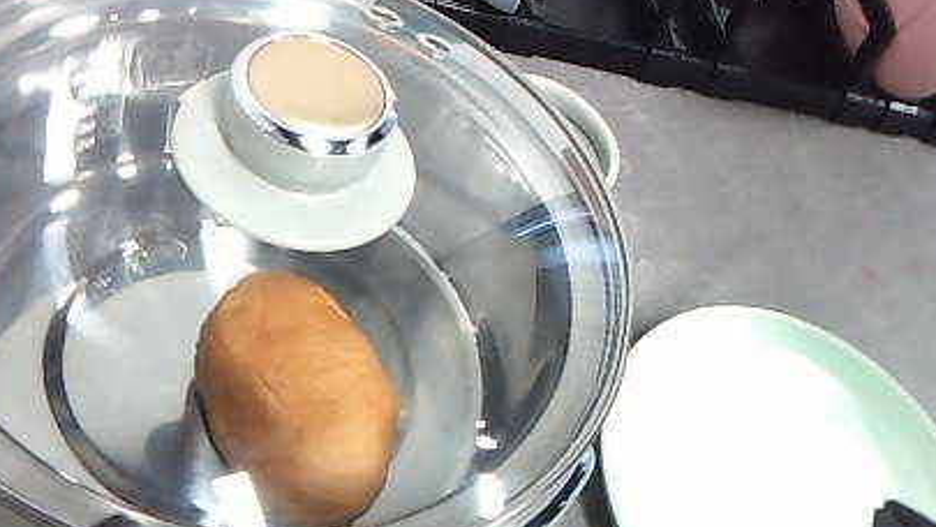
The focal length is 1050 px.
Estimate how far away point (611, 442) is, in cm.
49.4
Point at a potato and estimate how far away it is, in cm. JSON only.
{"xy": [299, 398], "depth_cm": 33.8}
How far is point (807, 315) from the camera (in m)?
0.605
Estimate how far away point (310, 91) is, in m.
0.292
